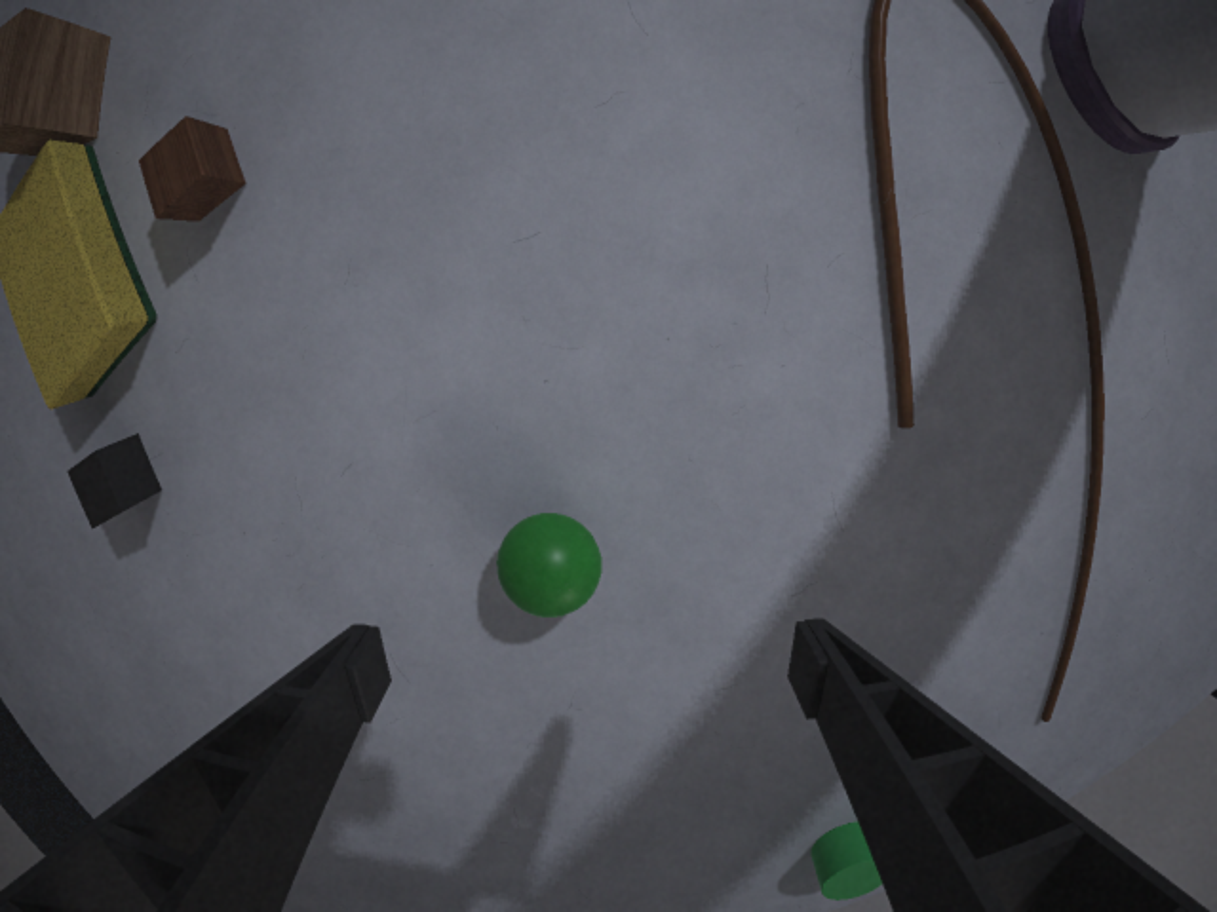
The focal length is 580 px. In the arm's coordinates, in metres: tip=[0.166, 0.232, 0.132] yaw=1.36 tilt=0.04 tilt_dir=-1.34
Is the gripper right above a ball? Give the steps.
Ball: pixel (548, 565)
Spot straight below the gripper: (603, 480)
Gap right in the image: about -0.019 m
Gap up in the image: about -0.018 m
Image right, in the arm's axes = (cos(yaw), sin(yaw)) = (cos(1.36), sin(1.36)) = (0.209, 0.978)
Image up, in the arm's axes = (-sin(yaw), cos(yaw)) = (-0.978, 0.209)
Move = gap right * image right + gap up * image up = -0.019 * (0.209, 0.978) + (-0.018) * (-0.978, 0.209) = (0.014, -0.022) m
Goal = tip + move = (0.166, 0.232) + (0.014, -0.022) = (0.180, 0.210) m
Distance to move = sqrt(0.014^2 + (-0.022)^2) = 0.026 m
Lined up (within 0.02 m)? 0.026 >= 0.02, so no
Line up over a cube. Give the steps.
Cube: pixel (191, 171)
Spot straight below the gripper: (603, 480)
Gap right in the image: about -0.156 m
Gap up in the image: about 0.135 m
Image right, in the arm's axes = (cos(yaw), sin(yaw)) = (cos(1.36), sin(1.36)) = (0.209, 0.978)
Image up, in the arm's axes = (-sin(yaw), cos(yaw)) = (-0.978, 0.209)
Move = gap right * image right + gap up * image up = -0.156 * (0.209, 0.978) + 0.135 * (-0.978, 0.209) = (-0.165, -0.124) m
Goal = tip + move = (0.166, 0.232) + (-0.165, -0.124) = (0.001, 0.108) m
Distance to move = sqrt((-0.165)^2 + (-0.124)^2) = 0.206 m
Lined up to begin with (within 0.02 m)? 0.206 >= 0.02, so no
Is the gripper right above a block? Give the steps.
Block: pixel (73, 97)
Spot straight below the gripper: (603, 480)
Gap right in the image: about -0.256 m
Gap up in the image: about 0.203 m
Image right, in the arm's axes = (cos(yaw), sin(yaw)) = (cos(1.36), sin(1.36)) = (0.209, 0.978)
Image up, in the arm's axes = (-sin(yaw), cos(yaw)) = (-0.978, 0.209)
Move = gap right * image right + gap up * image up = -0.256 * (0.209, 0.978) + 0.203 * (-0.978, 0.209) = (-0.252, -0.208) m
Goal = tip + move = (0.166, 0.232) + (-0.252, -0.208) = (-0.086, 0.024) m
Distance to move = sqrt((-0.252)^2 + (-0.208)^2) = 0.327 m
Lined up (within 0.02 m)? 0.327 >= 0.02, so no
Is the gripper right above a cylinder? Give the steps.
Cylinder: pixel (845, 863)
Spot straight below the gripper: (603, 480)
Gap right in the image: about 0.135 m
Gap up in the image: about -0.232 m
Image right, in the arm's axes = (cos(yaw), sin(yaw)) = (cos(1.36), sin(1.36)) = (0.209, 0.978)
Image up, in the arm's axes = (-sin(yaw), cos(yaw)) = (-0.978, 0.209)
Move = gap right * image right + gap up * image up = 0.135 * (0.209, 0.978) + (-0.232) * (-0.978, 0.209) = (0.255, 0.084) m
Goal = tip + move = (0.166, 0.232) + (0.255, 0.084) = (0.421, 0.316) m
Distance to move = sqrt(0.255^2 + 0.084^2) = 0.268 m
Lined up (within 0.02 m)? 0.268 >= 0.02, so no
